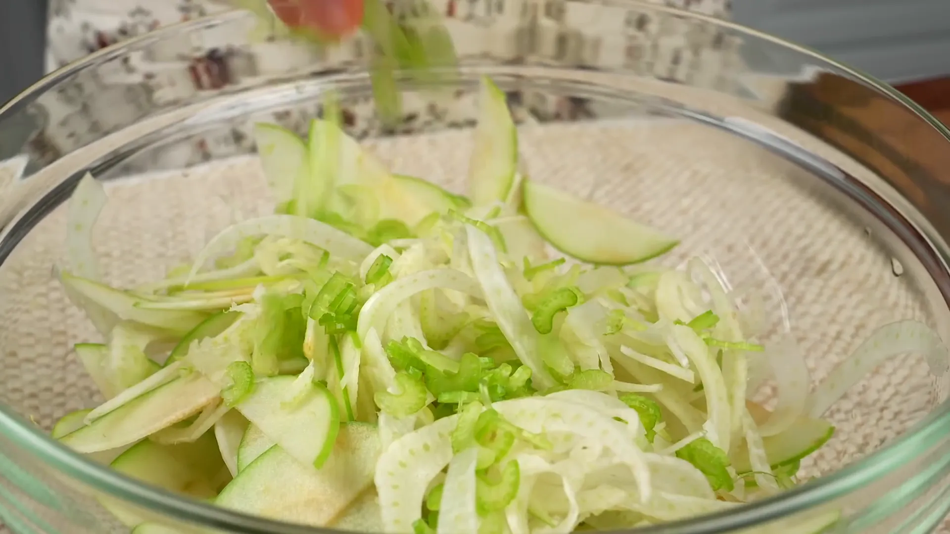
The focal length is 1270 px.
### Is the sliced fennel near (83, 226) farther from the camera than the apple slice with green skin near (306, 482), or is it the other way around? Answer in a sentence.
The sliced fennel is further.

### Does the apple slice with green skin near (306, 482) stretch wider than 1 cm? (Y/N)
Y

### What's the minimum gripper opening that fits around the shaved fennel strip near (729, 333) in centimeters? Answer in a sentence.
I'd estimate 0.7 cm.

### Work out how far the apple slice with green skin near (306, 482) is from the shaved fennel strip near (729, 333). (Unit: centimeters) Tell me briefly.
Somewhere around 14.7 cm.

### So how far away from us is the shaved fennel strip near (729, 333) in this picture in centimeters? Tell me briefly.
Around 40.4 cm.

